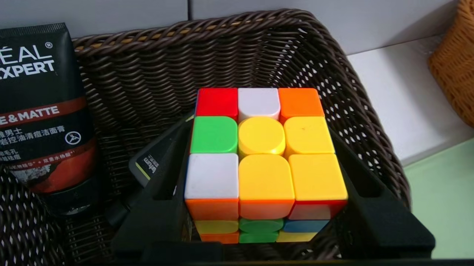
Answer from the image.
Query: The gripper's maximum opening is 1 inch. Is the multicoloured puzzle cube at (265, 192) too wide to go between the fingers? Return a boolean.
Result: True
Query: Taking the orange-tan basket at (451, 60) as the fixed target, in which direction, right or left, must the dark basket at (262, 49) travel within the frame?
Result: Right
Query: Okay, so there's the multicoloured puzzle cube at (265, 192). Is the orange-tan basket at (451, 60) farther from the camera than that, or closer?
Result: Farther
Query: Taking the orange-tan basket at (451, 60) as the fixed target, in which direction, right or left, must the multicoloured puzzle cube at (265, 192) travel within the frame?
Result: Right
